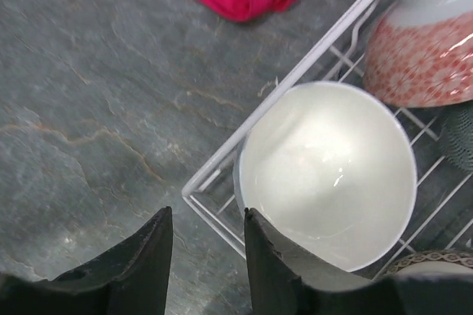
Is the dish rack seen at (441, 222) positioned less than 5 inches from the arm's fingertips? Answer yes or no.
No
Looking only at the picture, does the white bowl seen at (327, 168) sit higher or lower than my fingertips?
Higher
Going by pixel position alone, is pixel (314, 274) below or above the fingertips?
Below
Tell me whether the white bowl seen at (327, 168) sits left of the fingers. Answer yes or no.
No
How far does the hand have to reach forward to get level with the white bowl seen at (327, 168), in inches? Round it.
3
